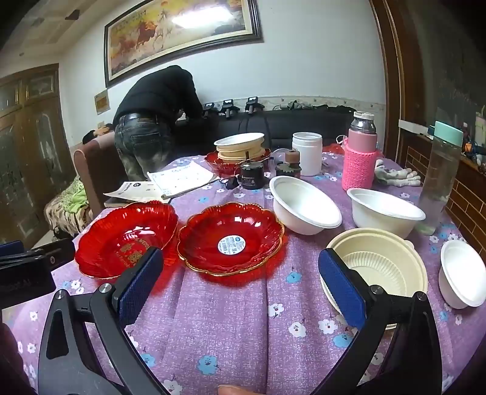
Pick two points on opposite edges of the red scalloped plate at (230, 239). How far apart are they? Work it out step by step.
Actual size ≈ 15.6 cm
Edges: (177, 249), (284, 228)
Size in the image = √((284 - 177)² + (249 - 228)²) = 109 px
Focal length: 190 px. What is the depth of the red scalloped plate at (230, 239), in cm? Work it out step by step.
Depth = focal length × actual size / size in the image = 190 × 15.6 / 109 = 27.2 cm
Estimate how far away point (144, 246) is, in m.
0.290
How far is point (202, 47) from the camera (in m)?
1.267
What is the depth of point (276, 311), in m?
0.176
